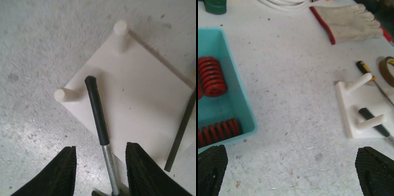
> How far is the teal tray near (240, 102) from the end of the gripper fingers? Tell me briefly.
4.8 in.
